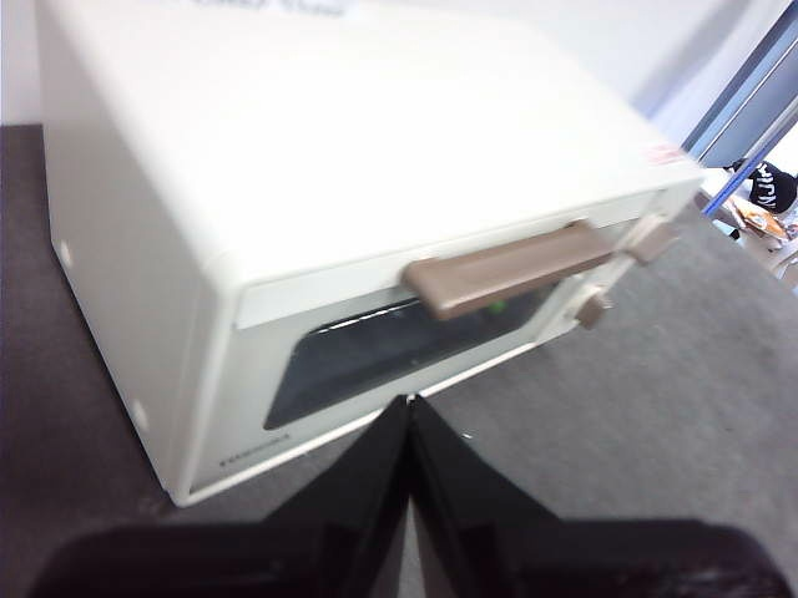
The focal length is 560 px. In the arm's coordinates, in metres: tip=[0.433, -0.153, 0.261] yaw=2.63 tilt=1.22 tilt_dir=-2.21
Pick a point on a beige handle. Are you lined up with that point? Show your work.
Beige handle: pixel (458, 285)
Going straight down, the gripper lands: below the picture
Gap right in the picture ~ 0.035 m
Gap up in the picture ~ 0.110 m
Picture right, in the arm's axes = (cos(yaw), sin(yaw)) = (cos(2.63), sin(2.63)) = (-0.872, 0.490)
Picture up, in the arm's axes = (-sin(yaw), cos(yaw)) = (-0.490, -0.872)
Move = gap right * picture right + gap up * picture up = 0.035 * (-0.872, 0.490) + 0.110 * (-0.490, -0.872) = (-0.084, -0.079) m
Target = tip + move = (0.433, -0.153) + (-0.084, -0.079) = (0.349, -0.232) m
Length of the move = sqrt((-0.084)**2 + (-0.079)**2) = 0.115 m
Lined up (within 0.02 m)? 0.115 >= 0.02, so no
